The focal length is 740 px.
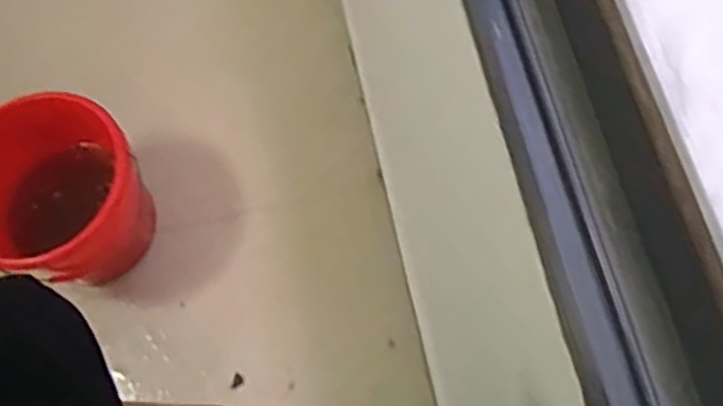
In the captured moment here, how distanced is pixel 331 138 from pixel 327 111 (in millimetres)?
60

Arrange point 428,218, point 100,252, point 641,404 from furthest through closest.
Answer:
1. point 428,218
2. point 100,252
3. point 641,404

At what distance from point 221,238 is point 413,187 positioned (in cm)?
37.8

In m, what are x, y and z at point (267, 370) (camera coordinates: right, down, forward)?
(-0.167, 0.297, 1.341)

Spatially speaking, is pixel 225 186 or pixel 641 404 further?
pixel 225 186

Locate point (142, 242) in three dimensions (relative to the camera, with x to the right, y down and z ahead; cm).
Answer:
(-41.0, 7.3, 139.5)

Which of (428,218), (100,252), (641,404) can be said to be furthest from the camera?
(428,218)

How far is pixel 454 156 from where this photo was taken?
4.630 feet

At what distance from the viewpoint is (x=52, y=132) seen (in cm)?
129.4

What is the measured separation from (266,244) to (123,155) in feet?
1.131

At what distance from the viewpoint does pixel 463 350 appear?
130.1cm

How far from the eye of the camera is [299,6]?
1.603 metres

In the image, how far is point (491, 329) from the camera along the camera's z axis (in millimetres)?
1299

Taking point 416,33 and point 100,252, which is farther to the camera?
point 416,33

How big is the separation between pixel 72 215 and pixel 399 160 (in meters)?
0.618

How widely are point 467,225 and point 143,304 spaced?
611 mm

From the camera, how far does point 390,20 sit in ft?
5.007

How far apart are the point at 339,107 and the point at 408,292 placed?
395 millimetres

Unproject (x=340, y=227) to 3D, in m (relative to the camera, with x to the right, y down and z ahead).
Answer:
(-0.039, 0.045, 1.403)

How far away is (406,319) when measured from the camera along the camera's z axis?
4.408ft

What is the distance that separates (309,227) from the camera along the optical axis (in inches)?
55.57

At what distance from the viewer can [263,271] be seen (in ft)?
4.581

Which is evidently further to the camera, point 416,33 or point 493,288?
point 416,33
